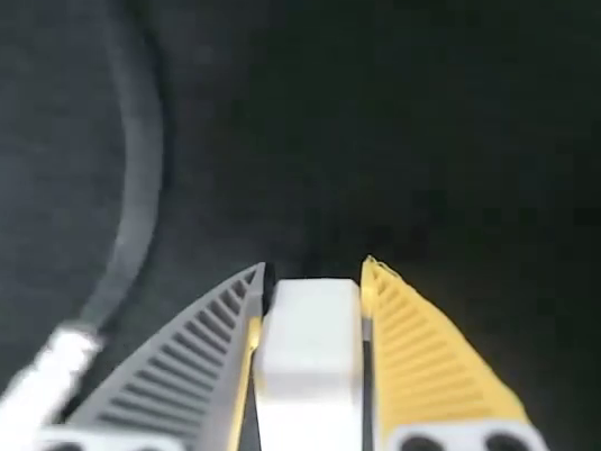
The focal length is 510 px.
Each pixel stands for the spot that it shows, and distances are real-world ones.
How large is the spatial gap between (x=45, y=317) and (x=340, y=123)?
10.4 centimetres

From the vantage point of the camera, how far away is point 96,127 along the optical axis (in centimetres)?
13.5

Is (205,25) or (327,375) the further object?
(205,25)

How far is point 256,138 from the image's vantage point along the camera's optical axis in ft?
0.423

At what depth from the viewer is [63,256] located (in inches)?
5.79

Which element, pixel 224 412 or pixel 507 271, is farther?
pixel 507 271

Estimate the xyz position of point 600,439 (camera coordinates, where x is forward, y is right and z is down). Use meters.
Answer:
(0.133, 0.077, 0.055)

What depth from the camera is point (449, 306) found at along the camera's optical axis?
131mm

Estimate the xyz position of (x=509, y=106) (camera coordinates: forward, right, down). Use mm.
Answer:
(116, 48, -28)

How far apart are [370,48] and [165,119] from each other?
55mm

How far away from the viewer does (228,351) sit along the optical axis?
0.097m

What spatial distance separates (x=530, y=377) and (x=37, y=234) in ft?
0.455

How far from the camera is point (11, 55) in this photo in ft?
0.440

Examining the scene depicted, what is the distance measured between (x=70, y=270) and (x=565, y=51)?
5.49 inches

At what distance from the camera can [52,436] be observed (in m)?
0.075

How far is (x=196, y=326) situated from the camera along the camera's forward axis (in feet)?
0.335

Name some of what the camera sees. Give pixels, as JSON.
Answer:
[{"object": "white block-shaped plug", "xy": [307, 332]}]

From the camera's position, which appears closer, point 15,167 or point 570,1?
point 570,1
